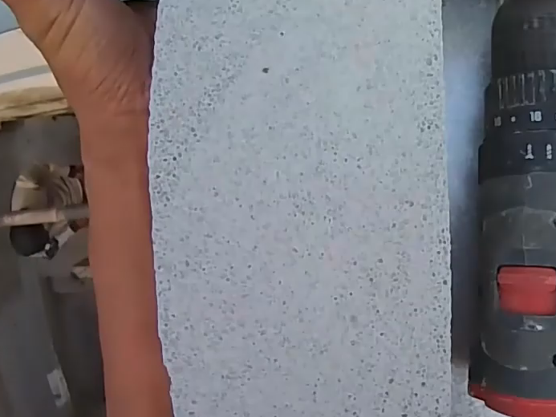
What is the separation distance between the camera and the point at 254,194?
0.119m

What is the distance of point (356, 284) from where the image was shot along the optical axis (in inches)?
4.64

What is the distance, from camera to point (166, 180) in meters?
0.120

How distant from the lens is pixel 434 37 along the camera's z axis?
11.8cm

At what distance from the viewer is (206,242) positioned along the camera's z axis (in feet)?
0.394

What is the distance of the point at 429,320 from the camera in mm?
116

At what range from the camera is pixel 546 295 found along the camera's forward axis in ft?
0.414

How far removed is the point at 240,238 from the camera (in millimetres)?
120

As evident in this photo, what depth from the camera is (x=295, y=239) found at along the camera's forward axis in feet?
0.390
